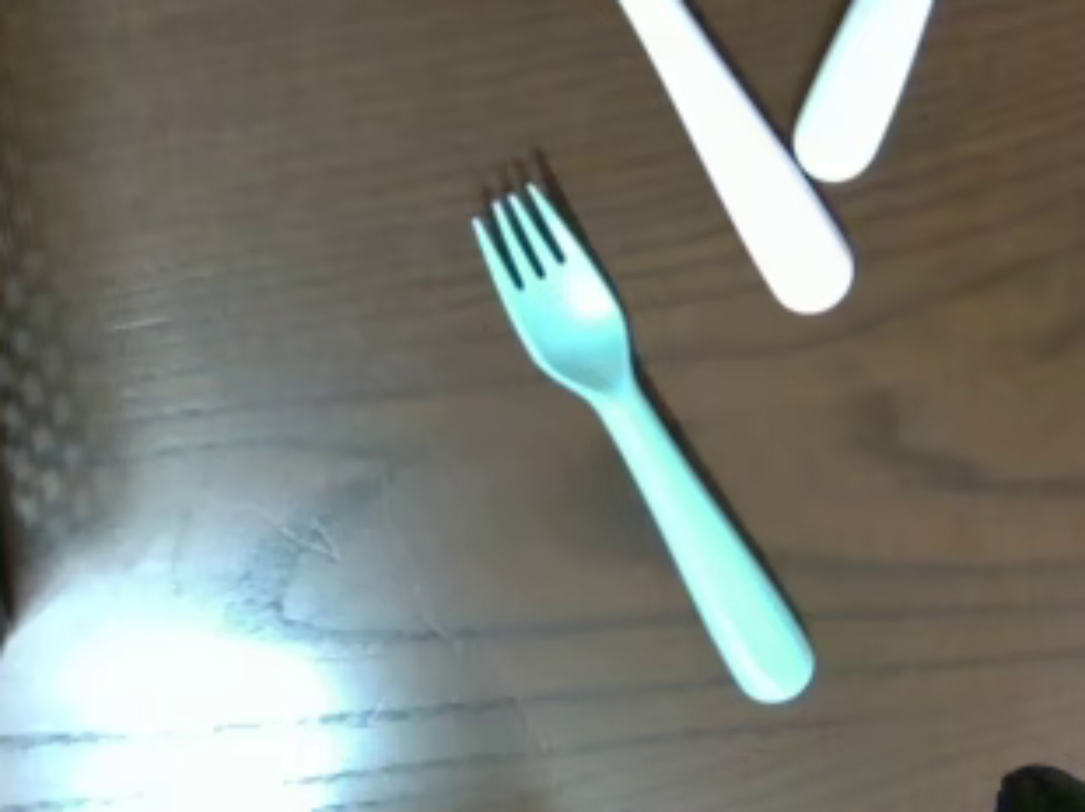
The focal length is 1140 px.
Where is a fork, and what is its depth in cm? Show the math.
Position in the image: (558, 292)
Edges: (500, 196), (783, 700)
Span in the image = sqrt((783 - 500)^2 + (700 - 196)^2) = 578 px
Actual span ≈ 15.8 cm
Depth = focal length * actual span / span in the image = 1140 * 15.8 / 578 = 31.2 cm
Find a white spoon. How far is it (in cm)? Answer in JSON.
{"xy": [757, 180], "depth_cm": 28.4}
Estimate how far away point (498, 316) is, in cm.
29.3
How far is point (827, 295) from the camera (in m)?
0.29
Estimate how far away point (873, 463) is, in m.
0.31
